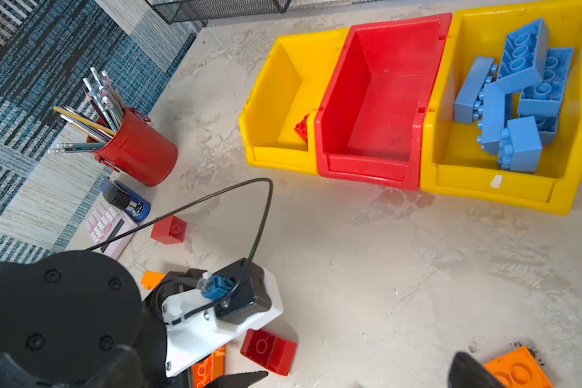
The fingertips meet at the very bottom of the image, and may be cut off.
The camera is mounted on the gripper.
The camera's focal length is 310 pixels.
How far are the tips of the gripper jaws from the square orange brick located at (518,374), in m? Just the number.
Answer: 0.251
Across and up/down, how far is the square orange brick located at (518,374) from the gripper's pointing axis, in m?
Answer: right by 0.178, then down by 0.145
